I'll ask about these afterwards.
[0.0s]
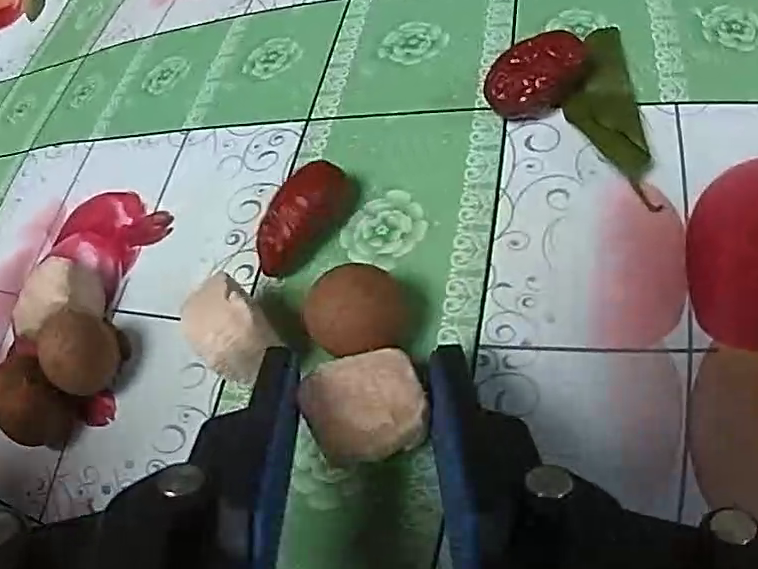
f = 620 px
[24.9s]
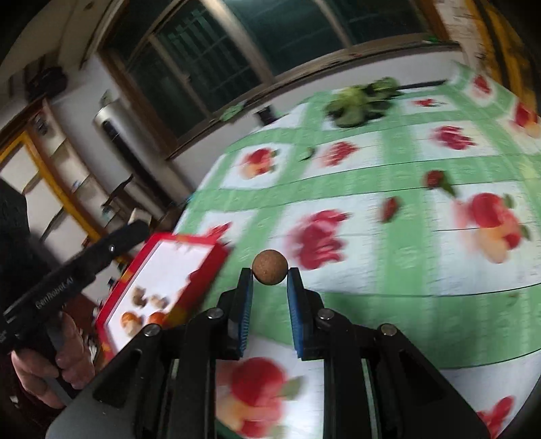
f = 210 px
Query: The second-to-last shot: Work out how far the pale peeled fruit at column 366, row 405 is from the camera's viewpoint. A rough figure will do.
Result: Somewhere near 11 cm.
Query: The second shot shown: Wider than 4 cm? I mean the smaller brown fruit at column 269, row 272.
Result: No.
